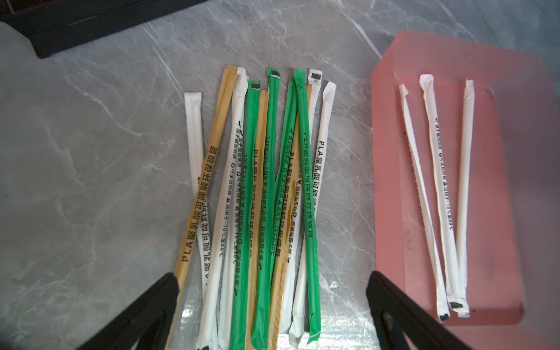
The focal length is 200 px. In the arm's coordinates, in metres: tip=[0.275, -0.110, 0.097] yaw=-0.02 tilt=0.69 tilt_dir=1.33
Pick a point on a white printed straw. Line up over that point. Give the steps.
White printed straw: pixel (421, 186)
Going straight down, the gripper lands at: (259, 252)
Offset right in the image: about 0.165 m
Offset up in the image: about 0.056 m
Image right, in the arm's axes = (cos(yaw), sin(yaw)) = (cos(-0.02), sin(-0.02)) = (1.000, -0.020)
Image up, in the arm's axes = (-sin(yaw), cos(yaw)) = (0.020, 1.000)
Move = offset right * image right + offset up * image up = 0.165 * (1.000, -0.020) + 0.056 * (0.020, 1.000) = (0.166, 0.053) m
Target = tip + move = (0.275, -0.110) + (0.166, 0.053) = (0.441, -0.057) m
Distance to move = sqrt(0.166^2 + 0.053^2) = 0.174 m
Lined up before the move (within 0.02 m)? 0.174 >= 0.02, so no
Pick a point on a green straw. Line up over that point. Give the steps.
Green straw: pixel (300, 73)
Going straight down, the gripper lands at: (259, 252)
Offset right in the image: about 0.039 m
Offset up in the image: about 0.163 m
Image right, in the arm's axes = (cos(yaw), sin(yaw)) = (cos(-0.02), sin(-0.02)) = (1.000, -0.020)
Image up, in the arm's axes = (-sin(yaw), cos(yaw)) = (0.020, 1.000)
Move = offset right * image right + offset up * image up = 0.039 * (1.000, -0.020) + 0.163 * (0.020, 1.000) = (0.042, 0.162) m
Target = tip + move = (0.275, -0.110) + (0.042, 0.162) = (0.317, 0.052) m
Distance to move = sqrt(0.042^2 + 0.162^2) = 0.167 m
Lined up before the move (within 0.02 m)? 0.167 >= 0.02, so no
